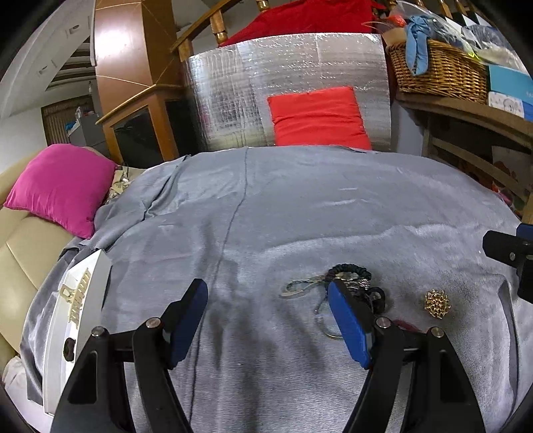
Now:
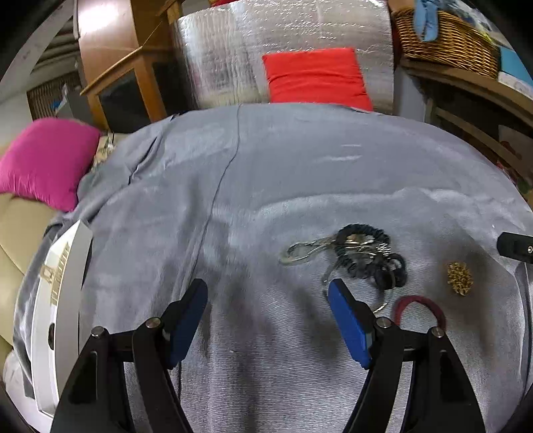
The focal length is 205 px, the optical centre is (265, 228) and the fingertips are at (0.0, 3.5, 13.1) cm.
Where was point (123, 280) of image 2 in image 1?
[143, 307]
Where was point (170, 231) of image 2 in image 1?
[186, 267]
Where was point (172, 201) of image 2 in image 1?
[187, 240]
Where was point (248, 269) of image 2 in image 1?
[254, 301]
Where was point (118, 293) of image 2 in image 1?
[138, 318]
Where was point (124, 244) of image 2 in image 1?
[143, 275]
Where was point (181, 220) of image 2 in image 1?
[196, 259]
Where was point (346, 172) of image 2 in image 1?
[342, 215]
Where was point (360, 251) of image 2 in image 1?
[347, 286]
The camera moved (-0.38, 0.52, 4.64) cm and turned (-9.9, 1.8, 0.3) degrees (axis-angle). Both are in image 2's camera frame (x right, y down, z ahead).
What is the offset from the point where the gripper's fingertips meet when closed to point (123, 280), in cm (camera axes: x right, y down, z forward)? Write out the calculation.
In image 1: (143, 307)
Lens distortion: too large to triangulate
Estimated depth ≈ 20.9 cm
Right of the camera ≈ -18.0 cm
Down from the camera ≈ 6.6 cm
From the fingertips = (right, down, depth) - fingertips = (-18.0, 6.6, 20.9) - (0.0, 3.5, 13.1) = (-18.0, 3.1, 7.8) cm
Would closing now pinch that exact spot? no
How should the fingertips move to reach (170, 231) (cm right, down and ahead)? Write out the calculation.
In image 1: (186, 267)
Lens distortion: too large to triangulate
Estimated depth ≈ 25.8 cm
Right of the camera ≈ -13.0 cm
Down from the camera ≈ 0.4 cm
From the fingertips = (right, down, depth) - fingertips = (-13.0, 0.4, 25.8) - (0.0, 3.5, 13.1) = (-13.0, -3.1, 12.7) cm
Would closing now pinch that exact spot? no
